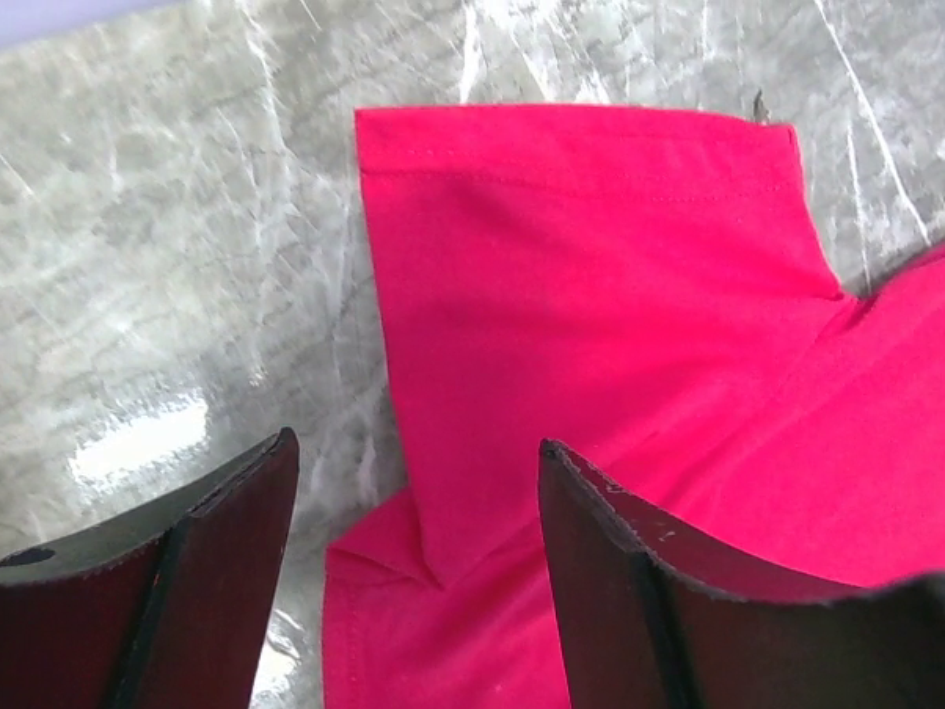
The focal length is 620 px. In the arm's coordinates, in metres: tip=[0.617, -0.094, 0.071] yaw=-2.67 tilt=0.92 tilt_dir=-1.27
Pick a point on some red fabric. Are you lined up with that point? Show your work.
Red fabric: pixel (605, 279)
Where the gripper would land, going straight down: (390, 434)
Offset right in the image ≈ 0.072 m
Offset up in the image ≈ 0.051 m
Image right, in the arm's axes = (cos(yaw), sin(yaw)) = (cos(-2.67), sin(-2.67)) = (-0.891, -0.454)
Image up, in the arm's axes = (-sin(yaw), cos(yaw)) = (0.454, -0.891)
Move = offset right · image right + offset up · image up = 0.072 · (-0.891, -0.454) + 0.051 · (0.454, -0.891) = (-0.041, -0.078) m
Target = tip + move = (0.617, -0.094) + (-0.041, -0.078) = (0.576, -0.172) m
Length of the move = √((-0.041)² + (-0.078)²) = 0.088 m
Lined up (within 0.02 m)? 0.088 ≥ 0.02, so no
